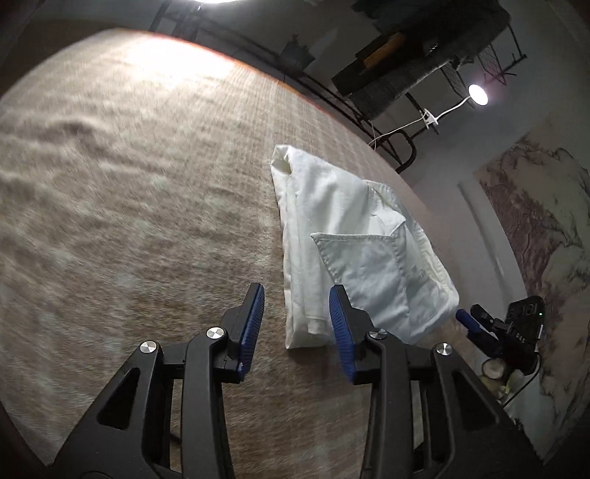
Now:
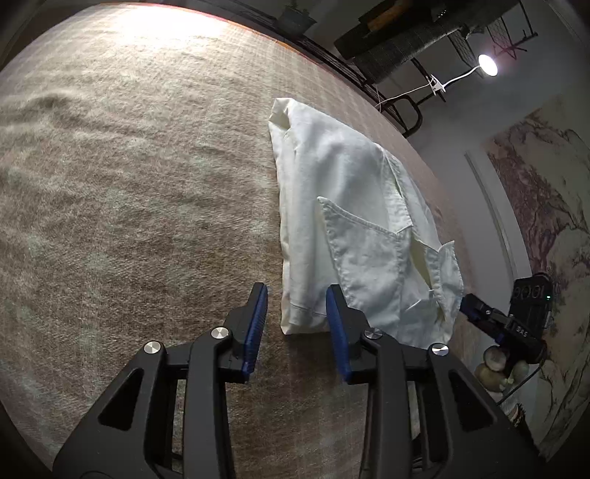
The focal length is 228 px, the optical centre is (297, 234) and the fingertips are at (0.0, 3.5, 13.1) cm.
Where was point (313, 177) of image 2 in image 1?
[312, 215]
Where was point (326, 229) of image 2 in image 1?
[323, 259]
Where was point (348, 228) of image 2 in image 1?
[343, 248]
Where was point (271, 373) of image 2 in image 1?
[272, 383]
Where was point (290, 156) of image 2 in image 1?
[292, 197]
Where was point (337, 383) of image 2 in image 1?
[332, 396]
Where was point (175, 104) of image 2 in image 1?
[190, 146]
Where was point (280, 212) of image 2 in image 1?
[283, 247]
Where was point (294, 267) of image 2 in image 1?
[295, 294]
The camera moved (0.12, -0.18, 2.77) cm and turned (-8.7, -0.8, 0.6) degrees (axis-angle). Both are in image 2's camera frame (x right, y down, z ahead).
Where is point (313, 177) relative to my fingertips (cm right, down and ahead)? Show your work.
Match in image 1: (312, 215)
Lens distortion: small
Corrected for the turn = (312, 215) rotated by (8.7, 0.8, -0.6) degrees = (315, 179)
Disparity in x = 315 - 313 = 2 px, too small to triangulate
Depth by eye ~ 15.5 cm
Right of the camera = (x - centre x) * depth / focal length = (313 - 297) * 15.5 / 228 = 1.1 cm
Down from the camera = (y - centre y) * depth / focal length = (177 - 234) * 15.5 / 228 = -3.9 cm
Offset = (right, down, depth) - fingertips = (1.1, -3.9, 15.5) - (0.0, 3.5, 13.1) = (1.1, -7.4, 2.4) cm
Would closing now pinch that exact spot? no
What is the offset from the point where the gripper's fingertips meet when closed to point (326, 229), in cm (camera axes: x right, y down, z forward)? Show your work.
Match in image 1: (323, 259)
Lens distortion: small
Corrected for the turn = (323, 259) rotated by (8.7, 0.8, -0.6) degrees = (326, 224)
Disparity in y = 224 - 229 = -5 px, too small to triangulate
Depth by eye ~ 13.9 cm
Right of the camera = (x - centre x) * depth / focal length = (326 - 297) * 13.9 / 228 = 1.8 cm
Down from the camera = (y - centre y) * depth / focal length = (229 - 234) * 13.9 / 228 = -0.3 cm
Offset = (right, down, depth) - fingertips = (1.8, -0.3, 13.9) - (0.0, 3.5, 13.1) = (1.8, -3.8, 0.8) cm
Would closing now pinch that exact spot? no
